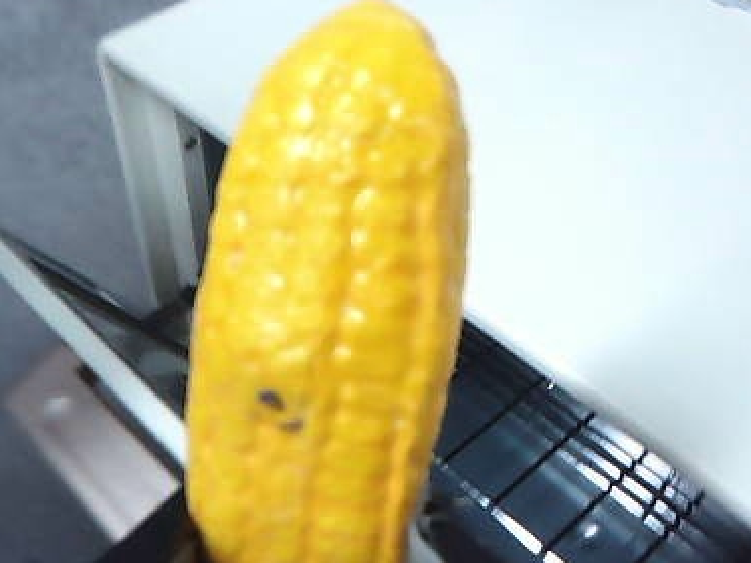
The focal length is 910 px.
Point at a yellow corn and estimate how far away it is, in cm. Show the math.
Pixel: (328, 319)
Endpoints: (187, 403), (438, 426)
Size in the image = sqrt((438 - 187)^2 + (426 - 403)^2) = 252 px
True size: about 3.1 cm
Depth = focal length * true size / size in the image = 910 * 3.1 / 252 = 11.2 cm
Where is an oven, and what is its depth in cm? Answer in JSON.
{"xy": [651, 158], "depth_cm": 27.6}
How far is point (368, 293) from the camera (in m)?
0.102
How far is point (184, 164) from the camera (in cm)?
35.6
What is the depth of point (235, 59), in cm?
31.7
